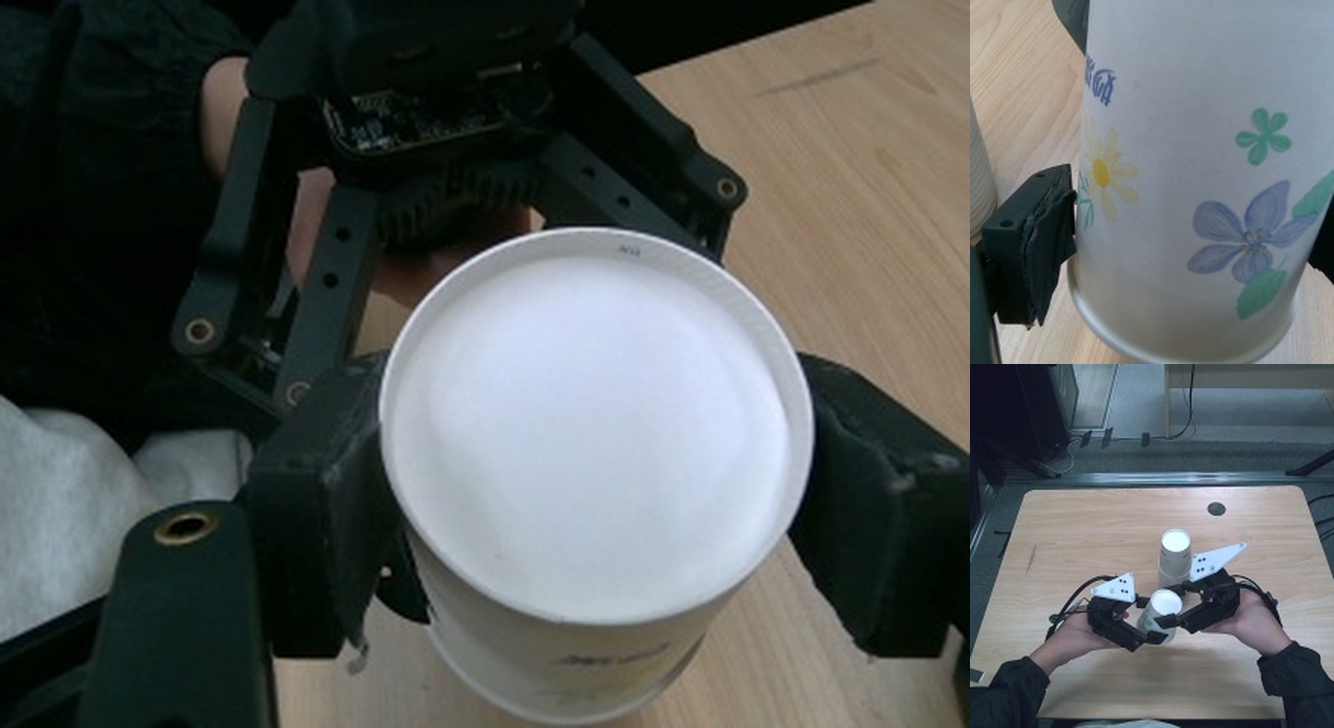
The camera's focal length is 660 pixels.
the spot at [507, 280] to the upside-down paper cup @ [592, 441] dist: 2.6cm
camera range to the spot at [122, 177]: 27.3cm
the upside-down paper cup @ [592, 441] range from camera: 8.0cm
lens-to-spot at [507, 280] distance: 9.1cm
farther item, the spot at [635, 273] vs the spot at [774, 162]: the spot at [774, 162]
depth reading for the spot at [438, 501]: 7.8cm
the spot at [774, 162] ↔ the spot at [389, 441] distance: 36.7cm
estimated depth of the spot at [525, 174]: 15.0cm
